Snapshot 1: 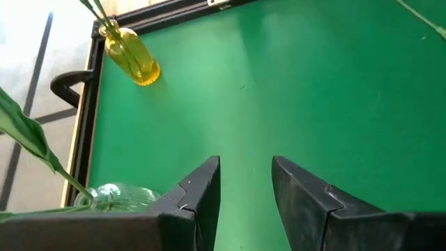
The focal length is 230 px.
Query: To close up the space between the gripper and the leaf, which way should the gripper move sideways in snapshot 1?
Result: left
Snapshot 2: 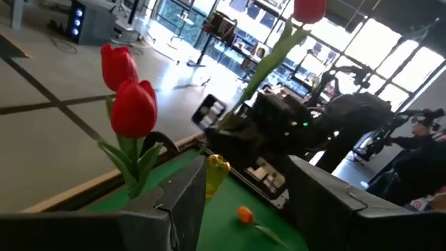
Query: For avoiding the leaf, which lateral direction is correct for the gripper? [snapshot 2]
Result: right
